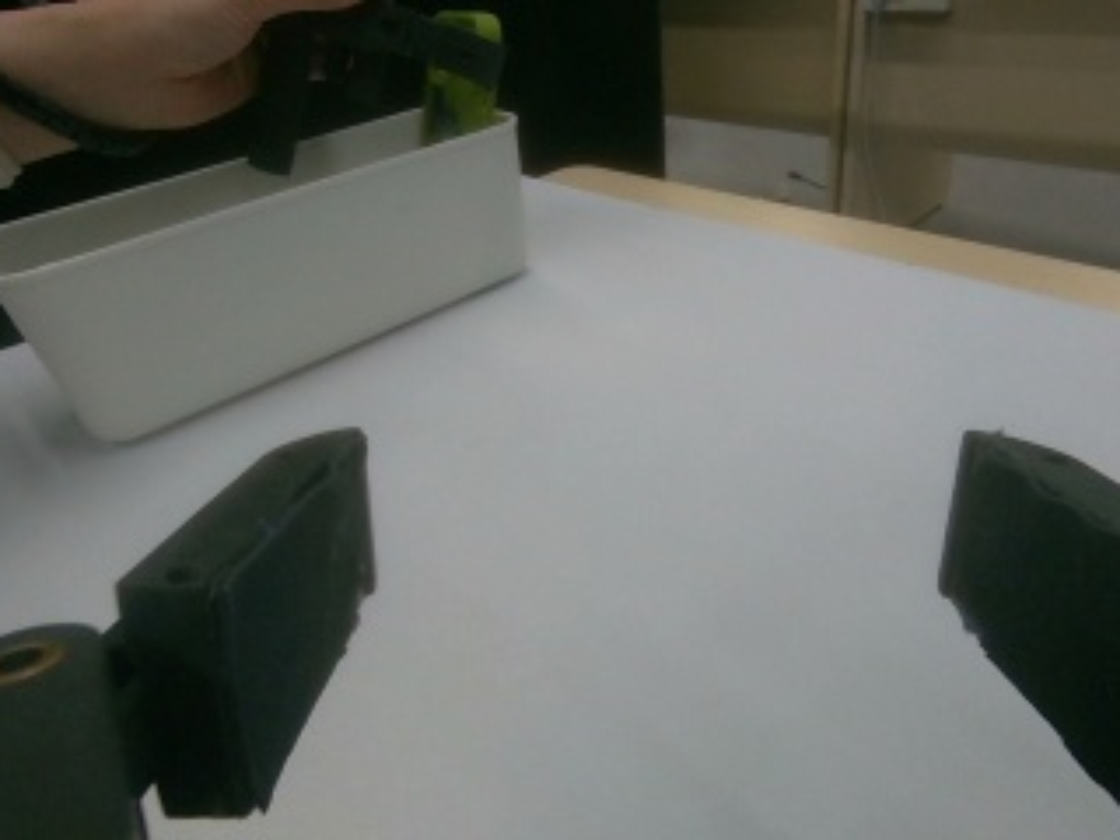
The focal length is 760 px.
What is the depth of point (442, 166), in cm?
41.3
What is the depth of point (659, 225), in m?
0.531
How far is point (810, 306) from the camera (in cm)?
41.4
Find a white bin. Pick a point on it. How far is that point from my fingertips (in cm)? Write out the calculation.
Where the fingertips would meet: pixel (650, 464), depth ≈ 11.2 cm
White bin: pixel (271, 278), depth ≈ 37.8 cm
Ahead = object depth − fingertip depth = 37.8 − 11.2 = 26.6 cm
Right of the fingertips ≈ -16.7 cm
Down from the fingertips ≈ -7.7 cm
Distance = √(ahead² + right² + down²) = √(26.6² + (-16.7)² + (-7.7)²) = 32.3 cm
